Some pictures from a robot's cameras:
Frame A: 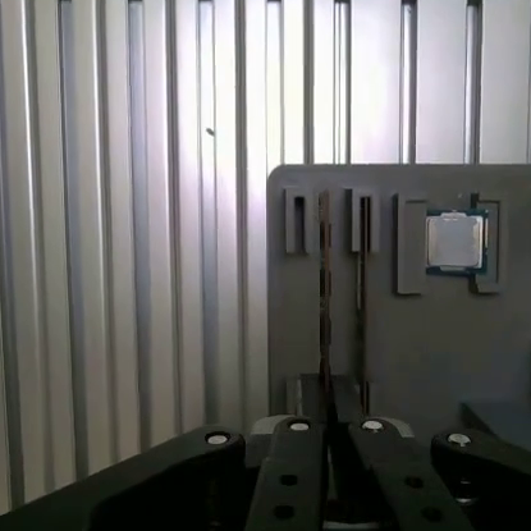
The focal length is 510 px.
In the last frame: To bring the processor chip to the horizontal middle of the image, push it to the left.
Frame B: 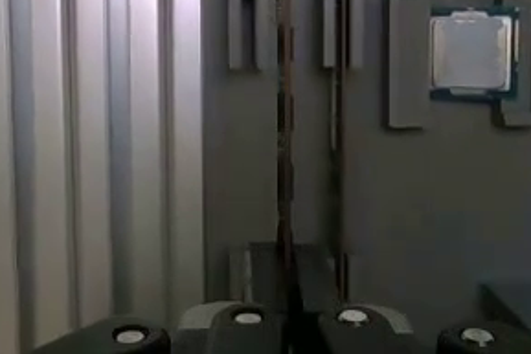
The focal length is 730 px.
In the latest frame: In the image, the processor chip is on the right.
